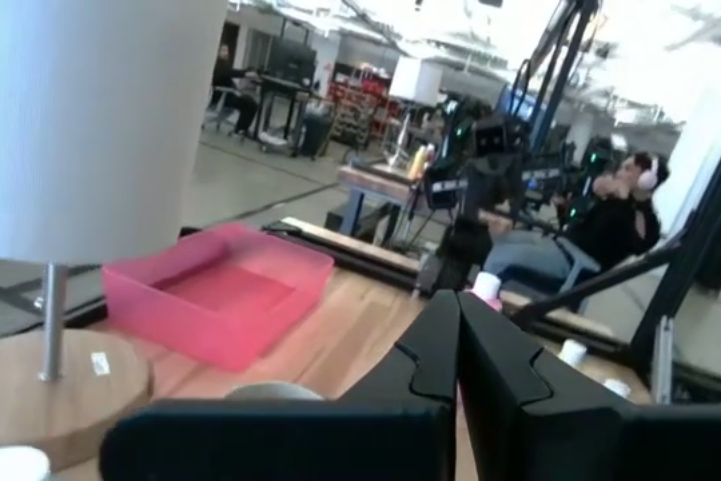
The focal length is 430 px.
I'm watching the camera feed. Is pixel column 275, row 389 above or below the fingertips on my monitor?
below
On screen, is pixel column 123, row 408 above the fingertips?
no
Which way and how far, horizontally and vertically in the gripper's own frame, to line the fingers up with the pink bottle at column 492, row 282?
3.1 in right / 6.4 in down
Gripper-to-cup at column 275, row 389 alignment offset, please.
4.4 in left / 5.8 in down
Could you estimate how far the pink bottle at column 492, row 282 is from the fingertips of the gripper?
16.4 in
